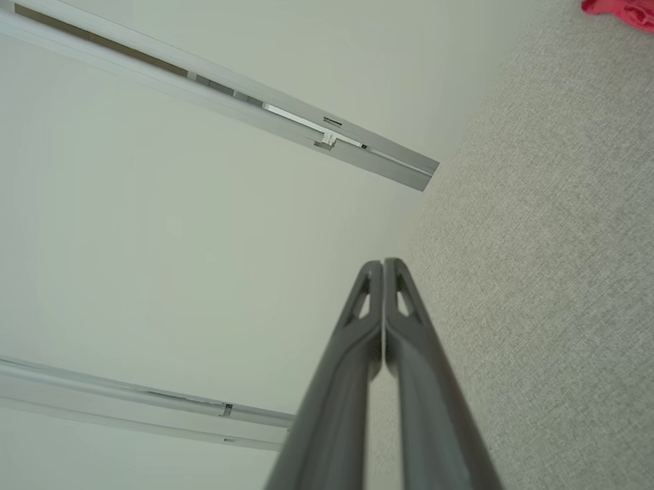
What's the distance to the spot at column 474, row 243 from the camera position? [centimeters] 28.2 centimeters.
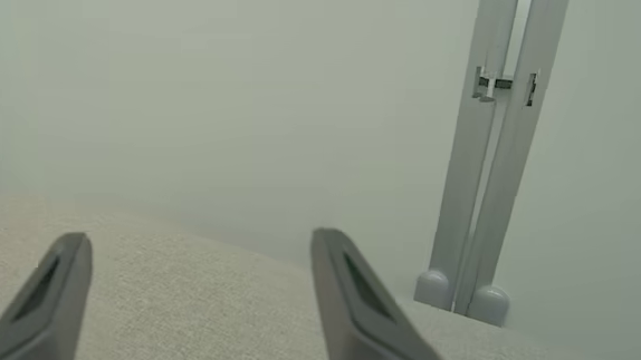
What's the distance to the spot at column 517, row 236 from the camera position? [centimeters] 71.0 centimeters.
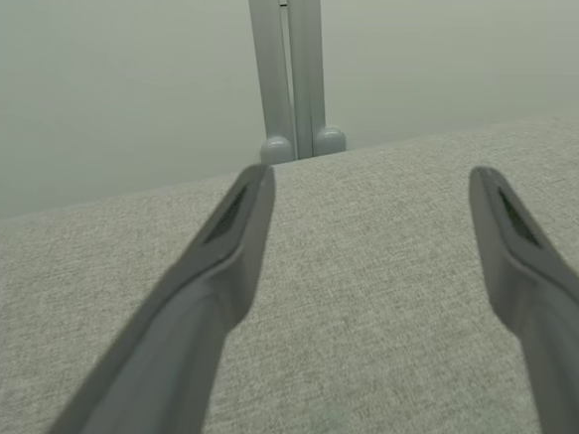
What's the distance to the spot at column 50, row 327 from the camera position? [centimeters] 19.5 centimeters.
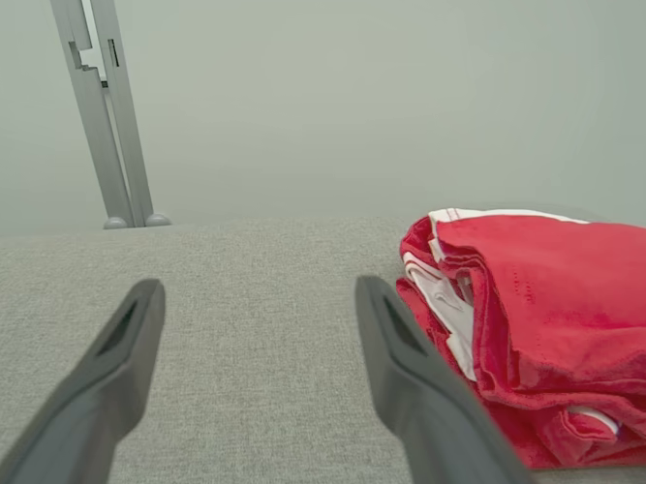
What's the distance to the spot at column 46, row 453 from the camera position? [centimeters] 5.9 centimeters.
